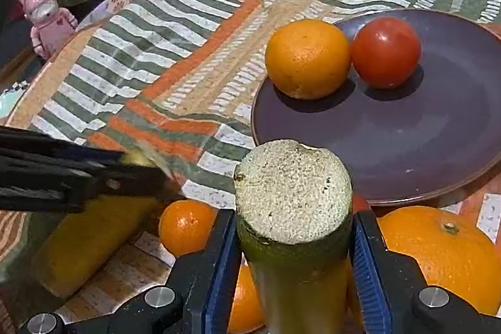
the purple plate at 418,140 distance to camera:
24.3 cm.
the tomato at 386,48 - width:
5.0 cm.
